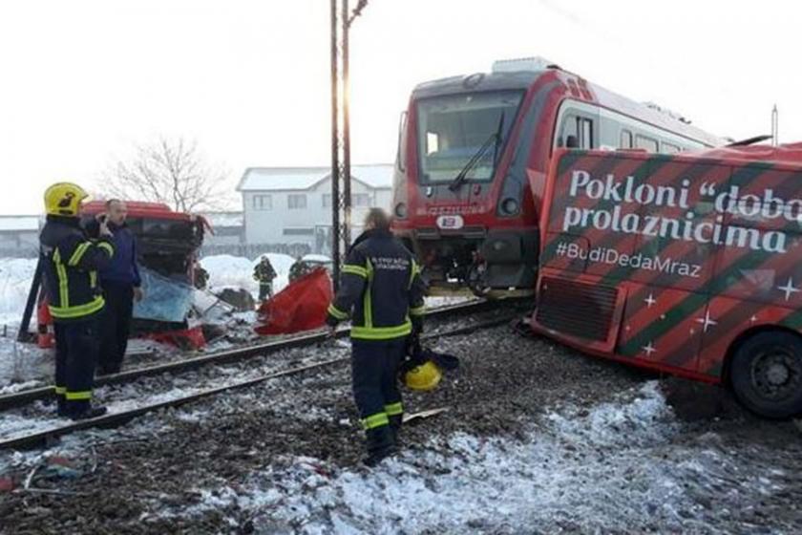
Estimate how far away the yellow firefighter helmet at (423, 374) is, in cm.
590.2
